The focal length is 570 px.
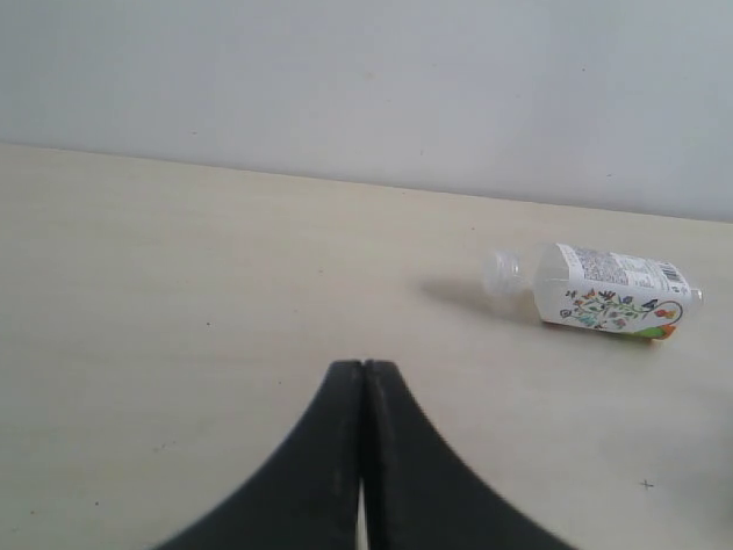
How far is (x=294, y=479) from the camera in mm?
75

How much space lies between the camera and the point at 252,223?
54.7 centimetres

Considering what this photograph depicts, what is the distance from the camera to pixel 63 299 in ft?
1.377

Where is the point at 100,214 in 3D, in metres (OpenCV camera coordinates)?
(-0.237, -0.054, 0.509)

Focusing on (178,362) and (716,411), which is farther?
(716,411)

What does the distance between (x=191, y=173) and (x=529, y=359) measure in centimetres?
38.2

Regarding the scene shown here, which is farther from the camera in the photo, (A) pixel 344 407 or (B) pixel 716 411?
(B) pixel 716 411

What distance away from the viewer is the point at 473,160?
0.666 meters

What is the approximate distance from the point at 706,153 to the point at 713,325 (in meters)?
0.256

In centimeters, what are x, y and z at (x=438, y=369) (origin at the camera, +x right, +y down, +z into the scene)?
(5.6, 7.3, 44.5)

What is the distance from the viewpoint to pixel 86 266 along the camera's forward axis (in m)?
0.453

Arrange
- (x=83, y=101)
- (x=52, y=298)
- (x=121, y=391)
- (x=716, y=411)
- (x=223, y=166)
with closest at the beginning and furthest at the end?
(x=121, y=391), (x=52, y=298), (x=716, y=411), (x=83, y=101), (x=223, y=166)

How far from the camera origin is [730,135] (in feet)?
2.297

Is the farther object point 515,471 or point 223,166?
point 223,166

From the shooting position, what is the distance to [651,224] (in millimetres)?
732

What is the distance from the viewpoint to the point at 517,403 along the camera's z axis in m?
0.436

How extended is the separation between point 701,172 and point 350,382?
77.5cm

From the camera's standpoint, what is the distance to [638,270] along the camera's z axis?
1.651ft

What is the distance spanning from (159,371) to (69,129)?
0.318 metres

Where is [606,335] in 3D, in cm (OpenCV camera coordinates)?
(21.7, 5.5, 52.5)

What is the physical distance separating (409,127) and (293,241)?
0.196 metres

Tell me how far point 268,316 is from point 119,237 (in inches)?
6.07

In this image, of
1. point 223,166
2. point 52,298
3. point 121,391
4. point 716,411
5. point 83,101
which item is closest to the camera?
point 121,391
